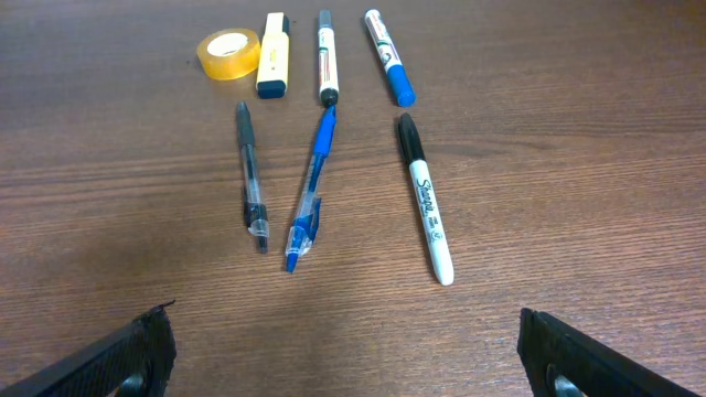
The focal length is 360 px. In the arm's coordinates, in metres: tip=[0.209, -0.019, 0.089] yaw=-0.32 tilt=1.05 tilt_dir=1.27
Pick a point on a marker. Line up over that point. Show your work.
Marker: pixel (410, 142)
Going straight down, the gripper lands at: (357, 386)
Gap right in the picture ≈ 0.039 m
Gap up in the picture ≈ 0.154 m
Picture right, in the arm's axes = (cos(yaw), sin(yaw)) = (cos(-0.32), sin(-0.32)) = (0.949, -0.315)
Picture up, in the arm's axes = (-sin(yaw), cos(yaw)) = (0.315, 0.949)
Move = gap right × picture right + gap up × picture up = 0.039 × (0.949, -0.315) + 0.154 × (0.315, 0.949) = (0.086, 0.134) m
Goal = tip + move = (0.209, -0.019) + (0.086, 0.134) = (0.295, 0.115) m
Distance to move = √(0.086² + 0.134²) = 0.159 m
Already lined up (within 0.02 m)? 0.159 ≥ 0.02, so no
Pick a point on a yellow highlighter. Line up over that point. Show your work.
Yellow highlighter: pixel (270, 86)
Going straight down, the gripper lands at: (357, 386)
Gap right in the picture ≈ -0.070 m
Gap up in the picture ≈ 0.222 m
Picture right, in the arm's axes = (cos(yaw), sin(yaw)) = (cos(-0.32), sin(-0.32)) = (0.949, -0.315)
Picture up, in the arm's axes = (-sin(yaw), cos(yaw)) = (0.315, 0.949)
Move = gap right × picture right + gap up × picture up = -0.070 × (0.949, -0.315) + 0.222 × (0.315, 0.949) = (0.004, 0.233) m
Goal = tip + move = (0.209, -0.019) + (0.004, 0.233) = (0.213, 0.214) m
Distance to move = √(0.004² + 0.233²) = 0.233 m
Already lined up (within 0.02 m)? 0.233 ≥ 0.02, so no
